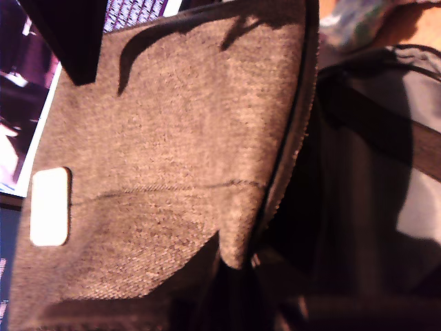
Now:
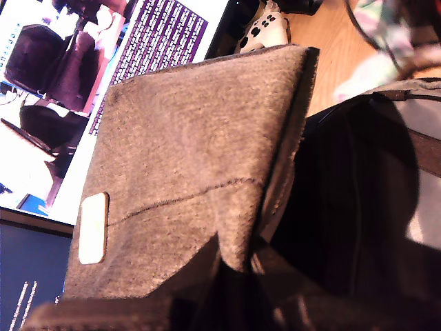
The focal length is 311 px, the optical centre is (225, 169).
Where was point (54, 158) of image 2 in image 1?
[16, 133]
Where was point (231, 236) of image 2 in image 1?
moved
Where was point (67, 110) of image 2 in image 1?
[27, 81]
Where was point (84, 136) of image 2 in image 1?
[45, 107]
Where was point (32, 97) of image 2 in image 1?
out of view
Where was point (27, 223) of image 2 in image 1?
out of view
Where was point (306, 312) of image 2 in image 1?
on the gripper
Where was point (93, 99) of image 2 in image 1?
[53, 68]
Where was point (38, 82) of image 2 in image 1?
out of view
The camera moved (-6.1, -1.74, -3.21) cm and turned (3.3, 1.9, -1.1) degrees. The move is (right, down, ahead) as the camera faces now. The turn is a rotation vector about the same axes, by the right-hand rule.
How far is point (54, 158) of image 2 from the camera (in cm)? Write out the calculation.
Match in image 1: (16, 133)
Lens distortion: small
Corrected for the turn = (16, 133) rotated by (-3.3, -1.9, 1.1) degrees = (2, 146)
Disparity in x = 2 − 54 = -52 px
Pixels from centre = 2 − 225 = -223 px
Depth = (focal length × move right − pixels from centre × move ahead) ÷ disparity = (311 × (-6.1) − (-223) × (-3.21)) ÷ (-52) = (-1897.1 − 715.83) ÷ (-52) = -2612.93 ÷ (-52) = 50.2 cm
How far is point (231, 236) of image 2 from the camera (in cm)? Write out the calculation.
Match in image 1: it moved, so can't triangulate
Estimated depth ≈ 10.8 cm
